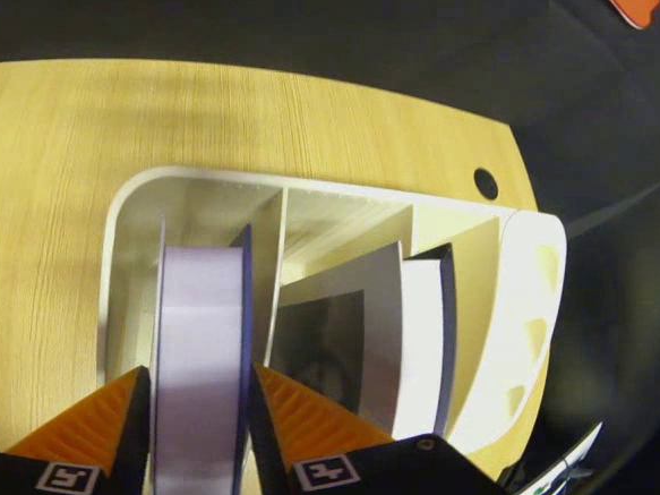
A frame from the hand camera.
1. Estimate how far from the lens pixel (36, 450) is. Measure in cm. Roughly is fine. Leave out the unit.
6
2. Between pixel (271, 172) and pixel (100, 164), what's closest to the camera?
pixel (100, 164)
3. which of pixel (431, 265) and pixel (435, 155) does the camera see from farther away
pixel (435, 155)
